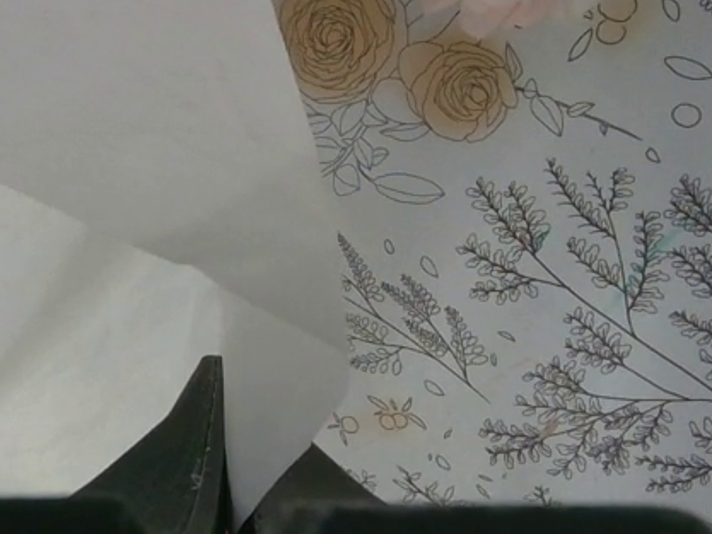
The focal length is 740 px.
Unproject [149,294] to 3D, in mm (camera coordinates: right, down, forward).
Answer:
(-68, 9, 235)

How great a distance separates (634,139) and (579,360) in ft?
0.199

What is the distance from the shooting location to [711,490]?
21.0 cm

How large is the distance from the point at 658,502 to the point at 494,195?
0.095 meters

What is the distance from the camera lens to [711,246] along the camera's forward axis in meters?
0.201

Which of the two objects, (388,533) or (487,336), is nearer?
(388,533)

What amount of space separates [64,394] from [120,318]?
0.040 m

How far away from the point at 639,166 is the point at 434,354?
7.5 cm

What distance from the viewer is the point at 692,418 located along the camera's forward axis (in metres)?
0.209

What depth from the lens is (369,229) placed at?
0.227 metres

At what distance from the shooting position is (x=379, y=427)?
23.6cm

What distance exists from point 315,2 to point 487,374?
0.395ft

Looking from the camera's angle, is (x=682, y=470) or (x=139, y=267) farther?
(x=139, y=267)

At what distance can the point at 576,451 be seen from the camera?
8.63 inches

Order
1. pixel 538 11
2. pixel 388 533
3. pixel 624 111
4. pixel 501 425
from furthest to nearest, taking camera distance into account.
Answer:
pixel 501 425 → pixel 624 111 → pixel 538 11 → pixel 388 533

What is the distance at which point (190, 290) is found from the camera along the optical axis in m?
0.232

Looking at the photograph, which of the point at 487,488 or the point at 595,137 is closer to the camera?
the point at 595,137

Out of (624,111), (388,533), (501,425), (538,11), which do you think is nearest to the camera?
(388,533)

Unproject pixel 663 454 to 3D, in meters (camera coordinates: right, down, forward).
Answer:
(0.081, 0.051, 0.212)

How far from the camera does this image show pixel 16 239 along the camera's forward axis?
237 millimetres

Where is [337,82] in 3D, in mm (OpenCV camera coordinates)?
(-6, -55, 222)

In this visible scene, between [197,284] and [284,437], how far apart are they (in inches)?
5.55

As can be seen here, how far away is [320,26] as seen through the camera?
0.221 m
